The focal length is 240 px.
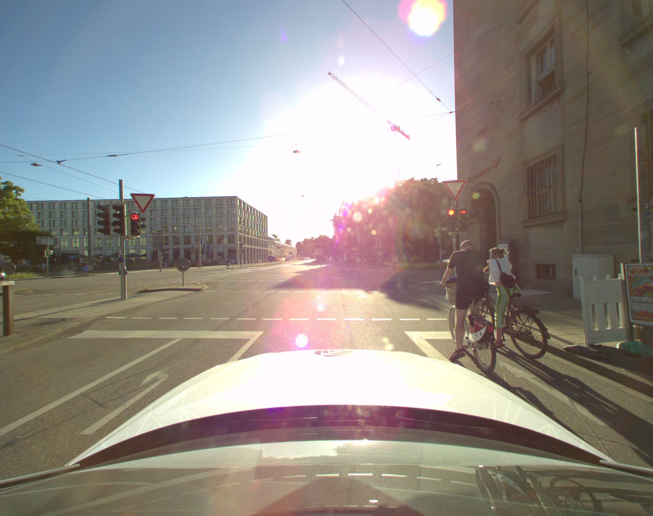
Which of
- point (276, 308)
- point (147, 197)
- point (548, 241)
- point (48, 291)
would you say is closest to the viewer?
point (276, 308)

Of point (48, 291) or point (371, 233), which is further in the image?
point (371, 233)

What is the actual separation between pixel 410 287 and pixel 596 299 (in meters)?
8.76

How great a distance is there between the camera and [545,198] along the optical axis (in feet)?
29.1

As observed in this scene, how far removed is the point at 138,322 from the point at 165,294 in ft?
15.3

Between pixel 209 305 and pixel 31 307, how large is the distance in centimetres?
651

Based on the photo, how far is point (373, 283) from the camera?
48.0 ft

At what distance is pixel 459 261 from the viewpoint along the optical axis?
375cm

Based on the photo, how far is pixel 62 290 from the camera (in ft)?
44.4

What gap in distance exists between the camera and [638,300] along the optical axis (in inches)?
139

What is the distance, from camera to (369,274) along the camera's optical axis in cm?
2081

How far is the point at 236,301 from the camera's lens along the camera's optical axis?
28.6ft

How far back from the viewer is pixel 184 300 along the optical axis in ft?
29.6

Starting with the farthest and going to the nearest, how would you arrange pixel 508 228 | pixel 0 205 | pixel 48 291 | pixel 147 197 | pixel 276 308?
1. pixel 0 205
2. pixel 48 291
3. pixel 508 228
4. pixel 147 197
5. pixel 276 308

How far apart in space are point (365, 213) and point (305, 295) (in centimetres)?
4228

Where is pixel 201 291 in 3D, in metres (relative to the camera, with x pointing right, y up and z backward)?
(-6.12, -1.62, -11.57)

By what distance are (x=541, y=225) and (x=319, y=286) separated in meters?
9.90

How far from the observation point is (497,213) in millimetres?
10967

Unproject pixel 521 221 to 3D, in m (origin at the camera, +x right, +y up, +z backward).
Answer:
(7.45, 1.34, -9.56)

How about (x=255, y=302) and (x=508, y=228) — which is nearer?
(x=255, y=302)

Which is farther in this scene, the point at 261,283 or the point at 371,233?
the point at 371,233

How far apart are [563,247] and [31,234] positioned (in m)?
60.6

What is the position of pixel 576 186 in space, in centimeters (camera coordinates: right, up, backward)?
(747, 212, -744)
